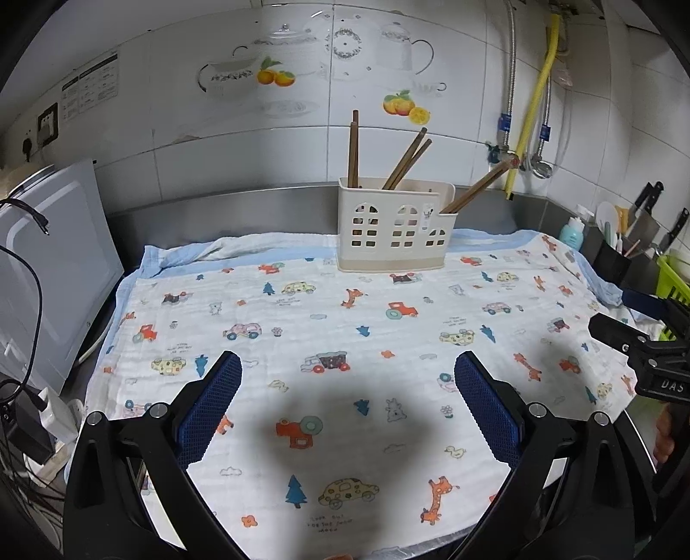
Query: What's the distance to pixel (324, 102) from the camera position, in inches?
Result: 15.3 inches.
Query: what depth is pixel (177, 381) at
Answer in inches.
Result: 9.6 inches.
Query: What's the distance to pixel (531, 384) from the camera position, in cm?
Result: 25.7 centimetres.
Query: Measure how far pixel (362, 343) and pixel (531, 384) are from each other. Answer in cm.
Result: 22.7 centimetres.
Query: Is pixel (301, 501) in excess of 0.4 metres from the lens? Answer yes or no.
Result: No.
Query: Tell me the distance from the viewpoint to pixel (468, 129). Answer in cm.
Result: 46.2 centimetres.
